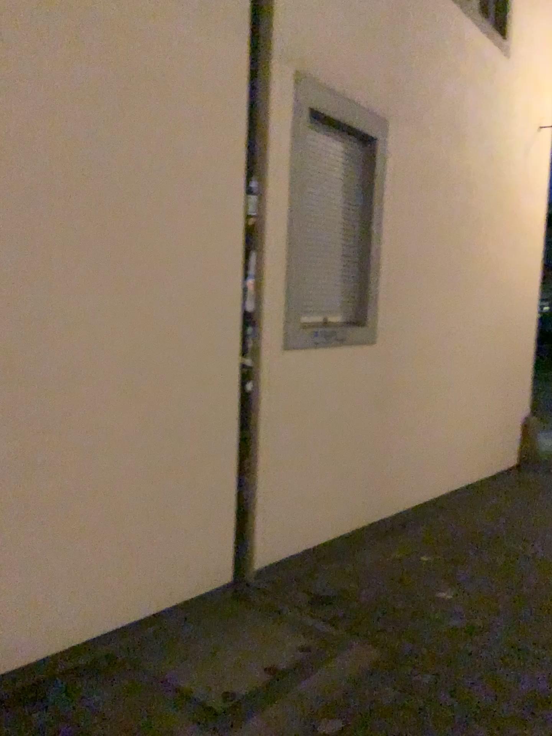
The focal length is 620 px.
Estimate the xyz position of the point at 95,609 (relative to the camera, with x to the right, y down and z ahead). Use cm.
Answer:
(-78, 109, 268)

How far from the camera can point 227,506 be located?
340cm

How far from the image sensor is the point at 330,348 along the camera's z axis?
408 cm

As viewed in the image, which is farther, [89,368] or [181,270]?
[181,270]

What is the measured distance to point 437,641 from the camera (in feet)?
9.90

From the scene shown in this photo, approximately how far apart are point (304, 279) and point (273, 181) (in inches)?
25.9

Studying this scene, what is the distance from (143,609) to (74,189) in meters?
1.93

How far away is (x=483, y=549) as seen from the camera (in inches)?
177

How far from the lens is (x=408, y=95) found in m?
4.66

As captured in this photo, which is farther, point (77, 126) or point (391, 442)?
point (391, 442)

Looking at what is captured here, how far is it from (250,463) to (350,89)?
2447 mm

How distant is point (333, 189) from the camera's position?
402cm

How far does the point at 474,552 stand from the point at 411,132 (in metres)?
3.16

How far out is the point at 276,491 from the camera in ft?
12.2

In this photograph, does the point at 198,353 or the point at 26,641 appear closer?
the point at 26,641

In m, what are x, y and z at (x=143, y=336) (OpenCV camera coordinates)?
(-0.59, -0.11, 2.76)

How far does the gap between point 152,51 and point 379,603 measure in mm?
2985

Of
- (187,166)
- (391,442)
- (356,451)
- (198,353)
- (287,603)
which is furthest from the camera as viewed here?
(391,442)

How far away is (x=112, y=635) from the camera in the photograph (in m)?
2.79

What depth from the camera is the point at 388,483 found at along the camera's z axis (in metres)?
4.95

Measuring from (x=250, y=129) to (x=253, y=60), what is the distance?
0.35 metres

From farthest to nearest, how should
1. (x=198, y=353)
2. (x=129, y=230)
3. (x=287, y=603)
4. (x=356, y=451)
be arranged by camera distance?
(x=356, y=451) > (x=287, y=603) > (x=198, y=353) > (x=129, y=230)

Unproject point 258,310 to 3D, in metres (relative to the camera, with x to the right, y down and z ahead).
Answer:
(-0.09, -0.27, 3.40)
